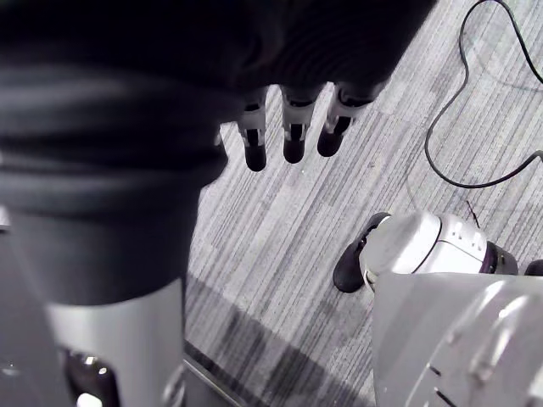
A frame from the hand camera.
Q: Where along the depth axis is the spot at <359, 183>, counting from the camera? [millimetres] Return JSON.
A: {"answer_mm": 602}
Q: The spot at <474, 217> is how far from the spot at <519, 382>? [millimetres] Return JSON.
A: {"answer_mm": 578}
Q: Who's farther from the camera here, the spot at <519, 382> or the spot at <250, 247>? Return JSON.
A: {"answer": "spot at <250, 247>"}
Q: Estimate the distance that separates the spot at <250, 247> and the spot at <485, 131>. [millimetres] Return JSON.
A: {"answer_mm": 581}
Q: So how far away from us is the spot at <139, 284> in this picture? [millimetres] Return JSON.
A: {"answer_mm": 53}
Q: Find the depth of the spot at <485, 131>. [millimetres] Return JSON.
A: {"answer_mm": 550}
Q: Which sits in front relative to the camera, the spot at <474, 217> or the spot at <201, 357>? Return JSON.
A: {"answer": "spot at <474, 217>"}
